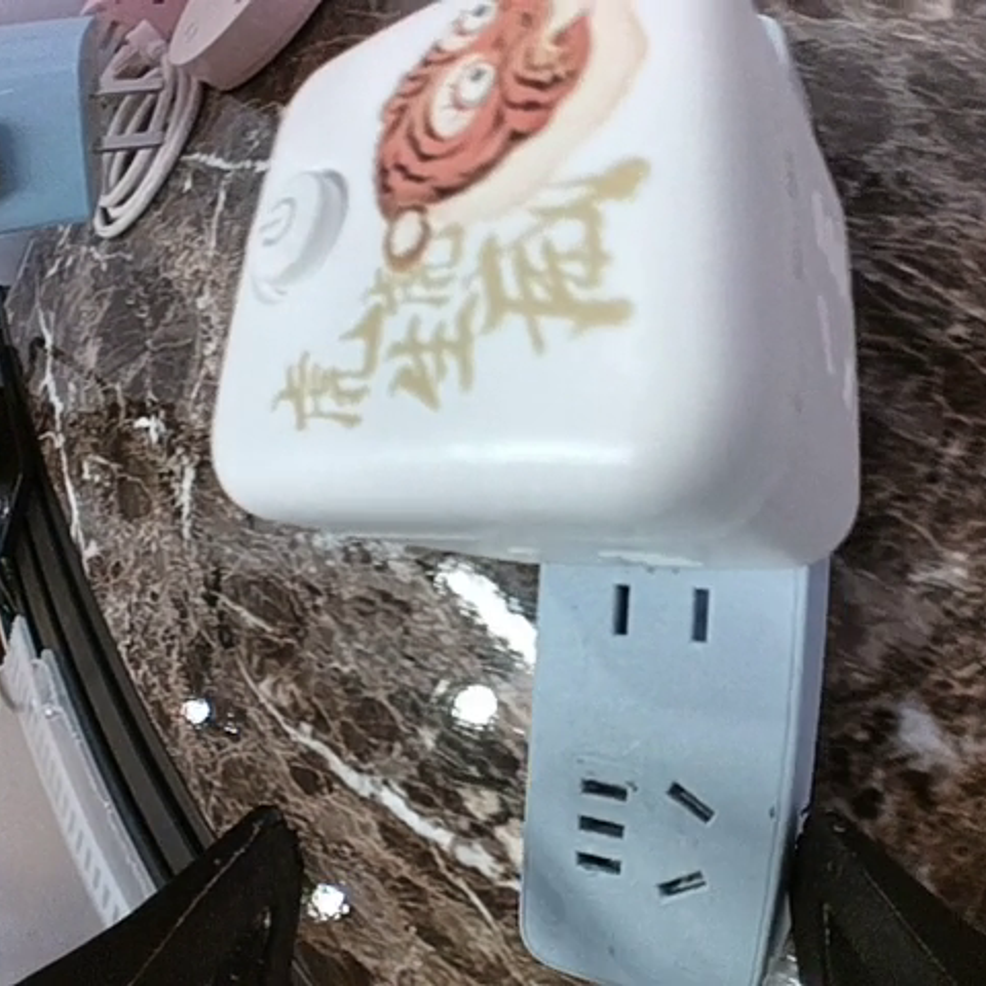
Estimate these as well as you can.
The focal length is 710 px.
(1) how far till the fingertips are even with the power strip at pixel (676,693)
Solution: 1.2 centimeters.
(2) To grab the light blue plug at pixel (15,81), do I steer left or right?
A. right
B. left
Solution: B
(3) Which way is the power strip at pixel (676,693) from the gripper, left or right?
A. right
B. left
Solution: A
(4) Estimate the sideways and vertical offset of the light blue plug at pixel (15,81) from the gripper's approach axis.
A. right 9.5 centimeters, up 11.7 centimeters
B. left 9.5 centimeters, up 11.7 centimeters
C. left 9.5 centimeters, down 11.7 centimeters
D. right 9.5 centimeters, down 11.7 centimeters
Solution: B
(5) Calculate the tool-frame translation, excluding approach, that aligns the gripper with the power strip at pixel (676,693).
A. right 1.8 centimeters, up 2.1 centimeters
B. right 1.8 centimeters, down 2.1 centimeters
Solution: A
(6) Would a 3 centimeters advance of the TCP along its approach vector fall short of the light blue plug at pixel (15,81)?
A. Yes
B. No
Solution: A
